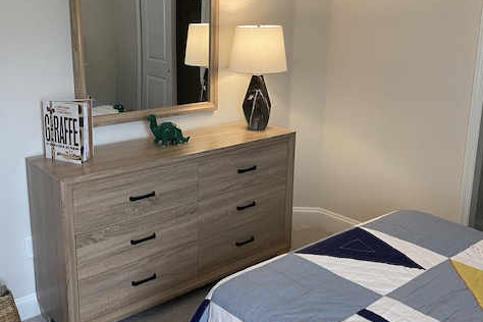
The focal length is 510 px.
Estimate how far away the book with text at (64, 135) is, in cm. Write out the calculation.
Endpoints: (71, 99), (71, 163)
Real size ≈ 28.6 cm
Size in pixels = 163 - 99 = 64 px
Distance from the camera = focal length · real size / size in pixels = 510 · 28.6 / 64 = 227.9 cm
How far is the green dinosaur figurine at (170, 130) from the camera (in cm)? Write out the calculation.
Endpoints: (147, 120), (189, 137)
Real size ≈ 23.4 cm
Size in pixels = √((189 - 147)² + (137 - 120)²) = 45 px
Distance from the camera = focal length · real size / size in pixels = 510 · 23.4 / 45 = 265.2 cm
